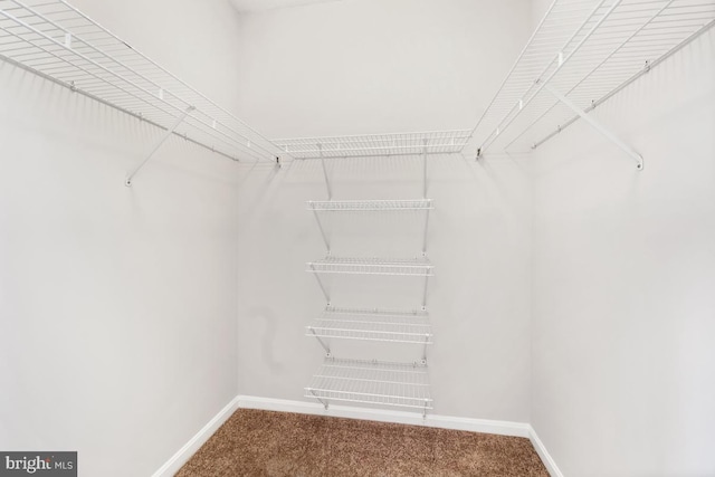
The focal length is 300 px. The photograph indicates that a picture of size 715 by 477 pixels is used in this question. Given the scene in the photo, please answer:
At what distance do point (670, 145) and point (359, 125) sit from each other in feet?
5.01

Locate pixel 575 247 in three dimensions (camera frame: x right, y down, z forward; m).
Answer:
(1.00, 0.04, 1.39)

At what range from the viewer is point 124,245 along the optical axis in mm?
1304

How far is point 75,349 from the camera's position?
112 cm

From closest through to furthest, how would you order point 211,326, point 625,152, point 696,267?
point 696,267, point 625,152, point 211,326

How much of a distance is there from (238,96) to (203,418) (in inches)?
83.8

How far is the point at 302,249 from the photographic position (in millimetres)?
2094

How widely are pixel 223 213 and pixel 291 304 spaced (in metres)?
0.76

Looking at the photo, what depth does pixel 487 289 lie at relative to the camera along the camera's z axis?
1.90m

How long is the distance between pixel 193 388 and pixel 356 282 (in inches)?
44.6

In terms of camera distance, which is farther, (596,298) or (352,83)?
(352,83)

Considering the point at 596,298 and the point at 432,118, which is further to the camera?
the point at 432,118

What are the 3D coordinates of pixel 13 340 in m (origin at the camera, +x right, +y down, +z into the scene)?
(-1.06, 0.31, 0.94)

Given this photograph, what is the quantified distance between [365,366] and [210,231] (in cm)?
134

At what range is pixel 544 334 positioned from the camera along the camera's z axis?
1.70 m

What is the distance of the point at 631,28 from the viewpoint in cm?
111

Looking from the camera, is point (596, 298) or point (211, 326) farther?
point (211, 326)

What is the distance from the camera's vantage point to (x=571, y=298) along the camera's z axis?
1430mm

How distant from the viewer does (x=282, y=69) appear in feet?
6.95

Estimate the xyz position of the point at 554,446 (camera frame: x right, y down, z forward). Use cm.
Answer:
(101, 107, 156)

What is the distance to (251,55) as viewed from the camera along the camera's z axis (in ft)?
7.06

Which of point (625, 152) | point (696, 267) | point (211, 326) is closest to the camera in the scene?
point (696, 267)

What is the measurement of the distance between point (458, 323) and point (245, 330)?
4.83ft
